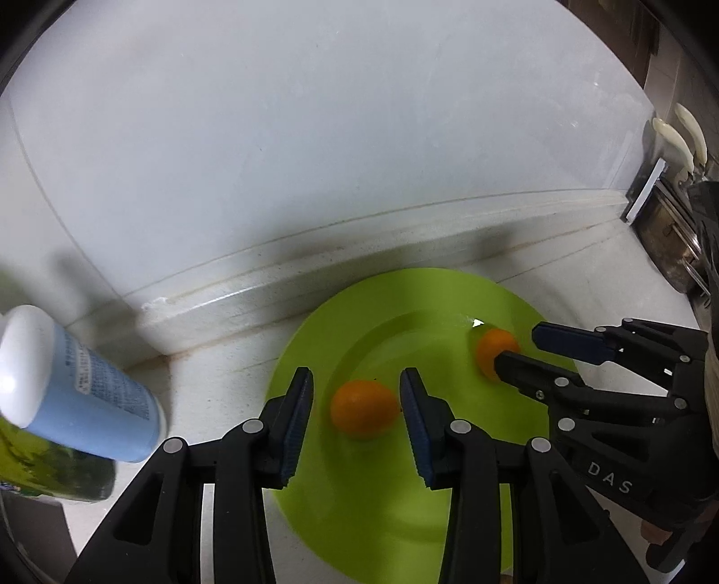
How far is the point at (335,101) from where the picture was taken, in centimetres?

10.3cm.

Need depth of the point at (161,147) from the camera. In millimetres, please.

85mm, roughly.

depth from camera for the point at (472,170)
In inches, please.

6.6in.

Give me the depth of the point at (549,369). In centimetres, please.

It's 10.6cm away.

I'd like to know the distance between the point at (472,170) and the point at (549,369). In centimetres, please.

roughly 14.1cm

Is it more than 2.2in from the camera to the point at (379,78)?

Yes.

